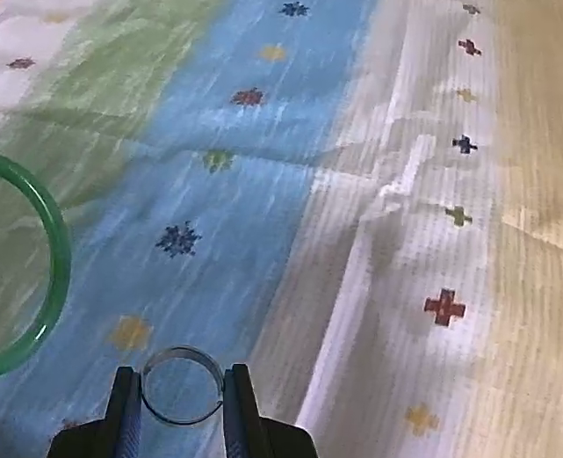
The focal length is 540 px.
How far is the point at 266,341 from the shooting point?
247 mm

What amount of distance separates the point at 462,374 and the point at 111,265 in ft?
0.606

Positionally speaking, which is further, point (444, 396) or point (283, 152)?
point (283, 152)

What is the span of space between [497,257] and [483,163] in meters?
0.068

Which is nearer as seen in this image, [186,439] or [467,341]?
[186,439]

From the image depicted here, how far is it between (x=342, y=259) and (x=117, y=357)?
0.397ft

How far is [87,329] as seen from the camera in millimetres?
250

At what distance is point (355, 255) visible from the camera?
0.275m

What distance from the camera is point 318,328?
0.251 metres

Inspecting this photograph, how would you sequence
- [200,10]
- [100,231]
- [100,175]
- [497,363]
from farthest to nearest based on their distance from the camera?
1. [200,10]
2. [100,175]
3. [100,231]
4. [497,363]

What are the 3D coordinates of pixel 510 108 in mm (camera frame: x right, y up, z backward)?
(162, 84, -348)

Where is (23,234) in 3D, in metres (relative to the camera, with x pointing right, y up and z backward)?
(-0.146, -0.002, -0.282)

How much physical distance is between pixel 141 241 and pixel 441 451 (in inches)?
7.25

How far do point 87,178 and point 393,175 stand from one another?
7.07 inches

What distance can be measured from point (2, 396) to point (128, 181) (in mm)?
143

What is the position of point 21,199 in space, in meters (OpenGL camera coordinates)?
(-0.155, 0.019, -0.297)

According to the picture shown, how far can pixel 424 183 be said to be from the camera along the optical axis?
0.303 metres

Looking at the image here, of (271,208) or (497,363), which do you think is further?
(271,208)

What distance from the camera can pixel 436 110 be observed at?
0.342m

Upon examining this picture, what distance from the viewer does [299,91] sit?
351 mm

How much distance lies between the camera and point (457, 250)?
0.904 feet

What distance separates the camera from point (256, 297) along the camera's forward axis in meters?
0.262

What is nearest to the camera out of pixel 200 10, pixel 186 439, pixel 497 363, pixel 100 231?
pixel 186 439
